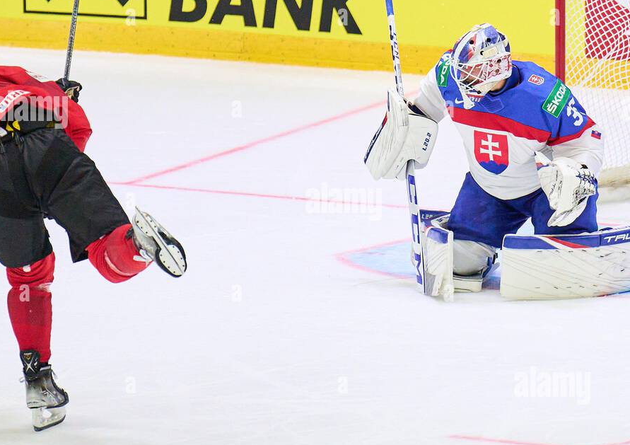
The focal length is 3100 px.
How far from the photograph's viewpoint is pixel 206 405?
8548mm

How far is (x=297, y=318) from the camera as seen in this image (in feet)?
33.6

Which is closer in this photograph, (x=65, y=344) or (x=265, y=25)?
(x=65, y=344)

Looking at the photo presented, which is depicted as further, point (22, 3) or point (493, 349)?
point (22, 3)

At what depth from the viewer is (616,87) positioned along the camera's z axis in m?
15.3

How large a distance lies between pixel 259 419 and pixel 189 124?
354 inches

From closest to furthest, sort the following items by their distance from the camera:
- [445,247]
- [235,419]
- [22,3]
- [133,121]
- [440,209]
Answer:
[235,419] < [445,247] < [440,209] < [133,121] < [22,3]

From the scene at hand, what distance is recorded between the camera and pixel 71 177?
310 inches

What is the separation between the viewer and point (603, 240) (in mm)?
10562

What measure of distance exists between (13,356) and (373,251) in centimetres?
296

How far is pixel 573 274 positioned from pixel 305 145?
5.77 m

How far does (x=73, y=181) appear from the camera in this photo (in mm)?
7862

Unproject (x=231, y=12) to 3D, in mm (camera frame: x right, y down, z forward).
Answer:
(-543, -1367, 20199)

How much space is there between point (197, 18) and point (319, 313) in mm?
10240

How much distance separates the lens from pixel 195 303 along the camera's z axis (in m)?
10.6

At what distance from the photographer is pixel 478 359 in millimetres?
9268

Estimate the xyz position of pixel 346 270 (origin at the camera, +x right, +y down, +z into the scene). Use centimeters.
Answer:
(12, 18, 1152)

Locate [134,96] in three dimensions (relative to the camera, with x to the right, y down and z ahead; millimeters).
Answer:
(-1081, -754, 18608)

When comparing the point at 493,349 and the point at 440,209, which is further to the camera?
the point at 440,209

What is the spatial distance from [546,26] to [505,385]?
994 cm

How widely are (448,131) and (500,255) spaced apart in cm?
641

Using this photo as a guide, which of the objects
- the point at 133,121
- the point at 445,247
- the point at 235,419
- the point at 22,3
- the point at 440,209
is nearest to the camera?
the point at 235,419

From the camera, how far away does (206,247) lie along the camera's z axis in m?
12.2
